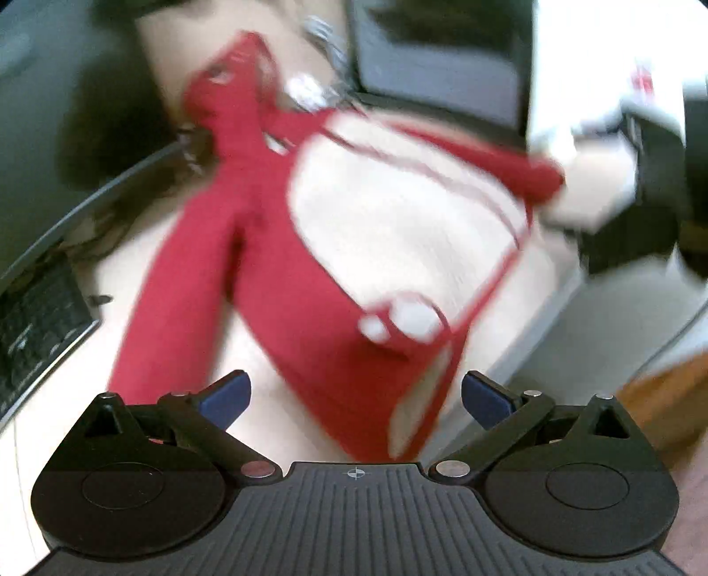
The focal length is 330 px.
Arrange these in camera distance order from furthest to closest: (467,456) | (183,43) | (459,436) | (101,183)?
(183,43)
(101,183)
(459,436)
(467,456)

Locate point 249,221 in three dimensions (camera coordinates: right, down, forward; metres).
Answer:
(-0.081, -0.071, 0.261)

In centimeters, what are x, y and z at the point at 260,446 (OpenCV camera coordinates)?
(-5.6, 8.9, 19.5)

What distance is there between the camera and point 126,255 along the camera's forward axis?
358mm

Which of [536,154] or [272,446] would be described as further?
[536,154]

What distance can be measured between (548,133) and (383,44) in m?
0.31

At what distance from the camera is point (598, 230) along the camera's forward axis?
0.16 meters

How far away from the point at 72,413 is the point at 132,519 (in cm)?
28.3

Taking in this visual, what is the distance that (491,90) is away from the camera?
35.4 cm

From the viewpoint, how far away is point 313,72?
1.771ft

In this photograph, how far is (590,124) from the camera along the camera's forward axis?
0.43m

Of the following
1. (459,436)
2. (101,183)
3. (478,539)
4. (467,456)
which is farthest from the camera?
(101,183)

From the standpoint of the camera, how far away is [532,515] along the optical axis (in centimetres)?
4.5

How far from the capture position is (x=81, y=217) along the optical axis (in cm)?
27.4

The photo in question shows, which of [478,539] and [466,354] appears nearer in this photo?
[478,539]

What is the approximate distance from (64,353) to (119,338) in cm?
7.9

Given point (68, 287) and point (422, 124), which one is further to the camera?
point (422, 124)

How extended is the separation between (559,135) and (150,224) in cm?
63.7

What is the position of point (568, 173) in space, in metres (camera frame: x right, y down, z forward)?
(0.306, -0.184, 0.359)

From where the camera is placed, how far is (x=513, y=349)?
215mm

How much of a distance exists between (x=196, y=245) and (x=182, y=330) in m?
0.07

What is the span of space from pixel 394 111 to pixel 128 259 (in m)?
0.51

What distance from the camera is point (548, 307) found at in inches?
9.28
